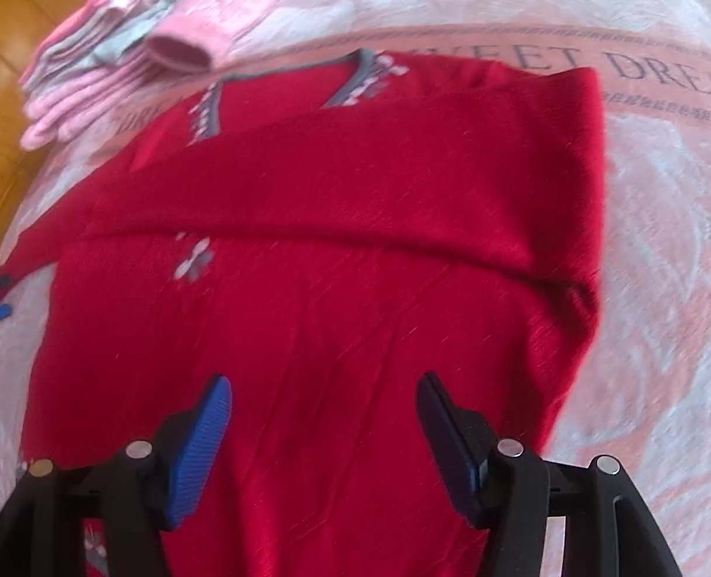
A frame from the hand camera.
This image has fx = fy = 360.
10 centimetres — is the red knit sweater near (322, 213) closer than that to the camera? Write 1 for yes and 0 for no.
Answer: 0
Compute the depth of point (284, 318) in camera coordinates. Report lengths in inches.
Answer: 7.4 inches.
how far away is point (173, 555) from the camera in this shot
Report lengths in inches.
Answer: 5.8 inches.
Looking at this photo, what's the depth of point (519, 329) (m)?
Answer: 0.150 metres.
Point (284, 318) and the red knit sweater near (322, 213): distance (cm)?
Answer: 6.5 centimetres.
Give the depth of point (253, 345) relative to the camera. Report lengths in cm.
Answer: 18.6 centimetres.
